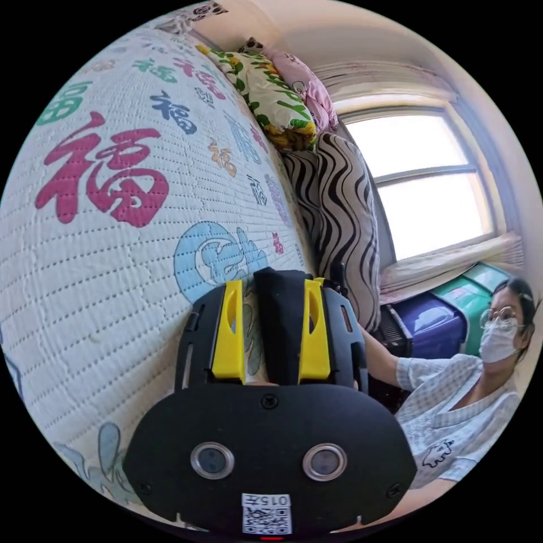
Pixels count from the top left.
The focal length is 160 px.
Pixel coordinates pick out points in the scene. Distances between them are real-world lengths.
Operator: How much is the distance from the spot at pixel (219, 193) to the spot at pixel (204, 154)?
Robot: 0.056 meters
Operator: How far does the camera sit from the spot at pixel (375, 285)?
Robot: 0.550 meters
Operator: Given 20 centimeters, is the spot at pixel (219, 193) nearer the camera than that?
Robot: yep
